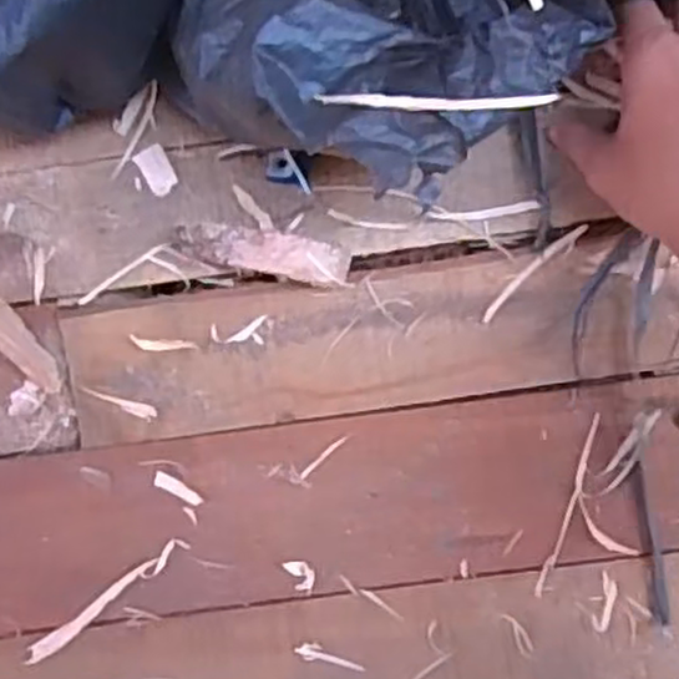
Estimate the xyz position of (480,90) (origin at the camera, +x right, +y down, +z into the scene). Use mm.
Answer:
(60, -107, 393)

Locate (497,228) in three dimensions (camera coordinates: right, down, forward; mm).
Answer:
(80, -56, 463)

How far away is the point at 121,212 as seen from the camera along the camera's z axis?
0.477 metres

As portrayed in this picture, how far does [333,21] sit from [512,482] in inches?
9.53

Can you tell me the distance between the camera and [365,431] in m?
0.468

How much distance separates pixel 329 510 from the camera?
0.469 meters

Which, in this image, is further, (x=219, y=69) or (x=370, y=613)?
(x=370, y=613)

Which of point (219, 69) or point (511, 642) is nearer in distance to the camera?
point (219, 69)

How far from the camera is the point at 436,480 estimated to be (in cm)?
46.9

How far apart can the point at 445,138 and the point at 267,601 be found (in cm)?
24.4

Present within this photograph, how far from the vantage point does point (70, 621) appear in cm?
47.2

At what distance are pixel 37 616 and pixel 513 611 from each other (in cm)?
24.0

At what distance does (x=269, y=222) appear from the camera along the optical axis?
0.469 meters

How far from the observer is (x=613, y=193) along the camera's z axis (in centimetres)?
39.4

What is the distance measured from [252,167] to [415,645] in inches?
10.03

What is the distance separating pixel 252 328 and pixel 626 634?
9.45 inches

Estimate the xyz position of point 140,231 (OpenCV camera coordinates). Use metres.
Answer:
(-0.103, -0.056, 0.478)

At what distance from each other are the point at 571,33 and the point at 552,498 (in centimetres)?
22.3

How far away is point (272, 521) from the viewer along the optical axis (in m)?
0.468

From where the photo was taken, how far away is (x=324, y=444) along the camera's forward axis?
18.44 inches
